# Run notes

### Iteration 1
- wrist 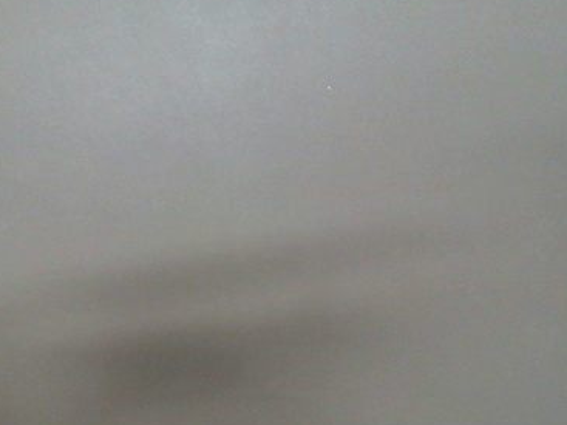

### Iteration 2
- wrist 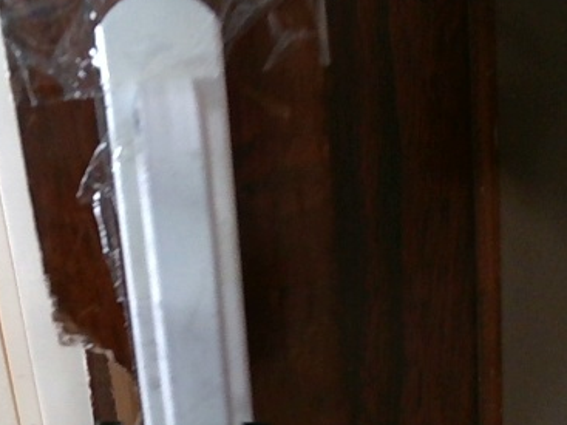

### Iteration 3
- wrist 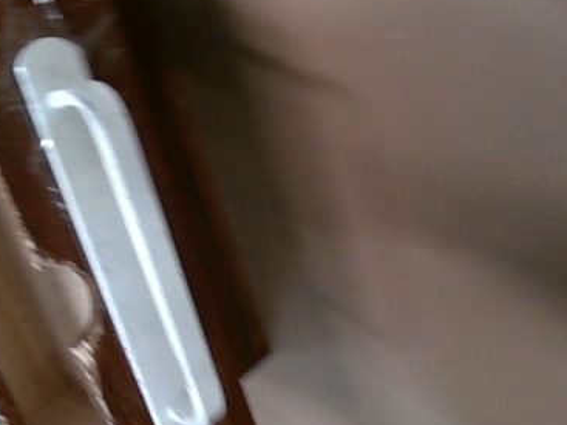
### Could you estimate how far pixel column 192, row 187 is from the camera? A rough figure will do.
45 centimetres

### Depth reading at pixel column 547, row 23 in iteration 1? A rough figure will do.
56 centimetres

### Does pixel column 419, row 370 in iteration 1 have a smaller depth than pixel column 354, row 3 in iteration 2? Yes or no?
No

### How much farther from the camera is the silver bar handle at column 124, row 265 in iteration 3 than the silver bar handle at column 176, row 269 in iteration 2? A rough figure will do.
13 centimetres

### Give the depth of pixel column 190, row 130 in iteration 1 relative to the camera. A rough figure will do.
54 centimetres

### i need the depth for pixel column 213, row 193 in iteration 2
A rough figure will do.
13 centimetres

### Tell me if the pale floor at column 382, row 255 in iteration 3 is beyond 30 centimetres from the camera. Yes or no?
Yes

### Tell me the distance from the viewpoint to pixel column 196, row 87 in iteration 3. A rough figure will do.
43 centimetres

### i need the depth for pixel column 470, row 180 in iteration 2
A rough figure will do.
30 centimetres

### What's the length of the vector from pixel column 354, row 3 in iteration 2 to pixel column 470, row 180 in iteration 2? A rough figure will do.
10 centimetres

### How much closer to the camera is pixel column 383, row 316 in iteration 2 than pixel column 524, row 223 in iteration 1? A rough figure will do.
29 centimetres

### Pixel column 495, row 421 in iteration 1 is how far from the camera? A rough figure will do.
63 centimetres

